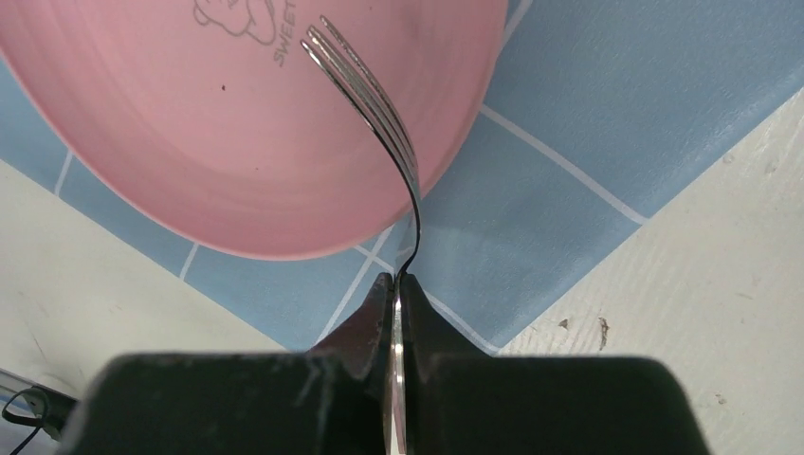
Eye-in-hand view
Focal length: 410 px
> Is the gripper going to be short of the pink plate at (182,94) even after moving 3 centimeters in the direction it points? Reply YES or NO.
YES
> Q: how far are the fingertips from the blue cloth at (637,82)?
10.1 centimeters
> Does reaching the pink plate mean moving the hand left or right?
left
